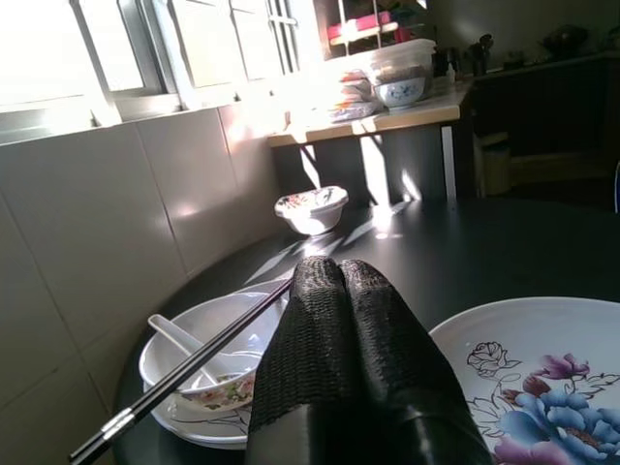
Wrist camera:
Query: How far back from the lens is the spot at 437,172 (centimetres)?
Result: The depth of the spot at 437,172 is 78.4 cm.
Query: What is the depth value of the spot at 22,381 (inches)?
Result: The z-distance from the camera to the spot at 22,381 is 15.5 in.
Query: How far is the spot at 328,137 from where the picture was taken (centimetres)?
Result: The distance between the lens and the spot at 328,137 is 82.0 cm.
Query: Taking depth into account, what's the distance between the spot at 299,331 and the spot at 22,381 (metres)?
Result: distance from the spot at 299,331 to the spot at 22,381 is roughly 0.454 m
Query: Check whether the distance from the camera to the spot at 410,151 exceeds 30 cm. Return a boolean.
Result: True
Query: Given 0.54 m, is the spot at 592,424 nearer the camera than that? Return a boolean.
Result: True
